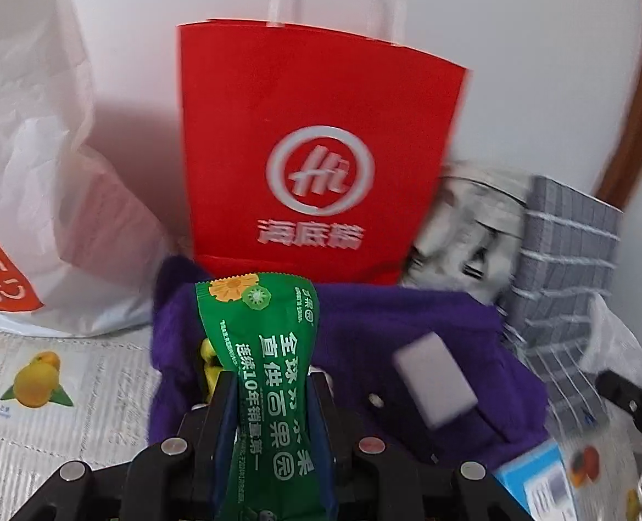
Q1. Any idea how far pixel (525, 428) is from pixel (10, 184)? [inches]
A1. 18.2 inches

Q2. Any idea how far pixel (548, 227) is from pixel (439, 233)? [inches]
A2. 5.2 inches

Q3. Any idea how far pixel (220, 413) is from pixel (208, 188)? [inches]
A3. 9.0 inches

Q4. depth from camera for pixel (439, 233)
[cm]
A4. 38.0 centimeters

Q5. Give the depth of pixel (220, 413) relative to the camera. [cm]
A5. 8.3 centimeters

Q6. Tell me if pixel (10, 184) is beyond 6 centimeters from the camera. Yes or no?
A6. Yes

